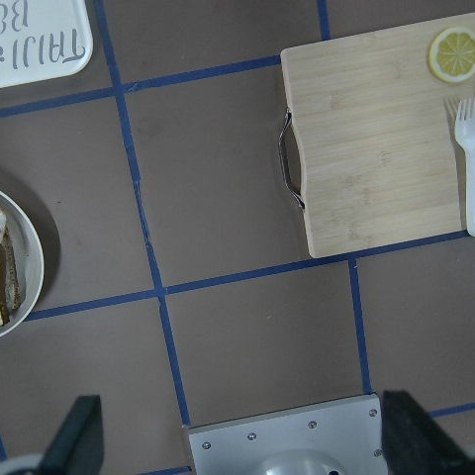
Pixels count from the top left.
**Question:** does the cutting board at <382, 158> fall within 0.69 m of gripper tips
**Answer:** Yes.

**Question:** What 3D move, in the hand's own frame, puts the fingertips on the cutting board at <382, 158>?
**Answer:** Right 0.189 m, up 0.106 m, forward 0.379 m.

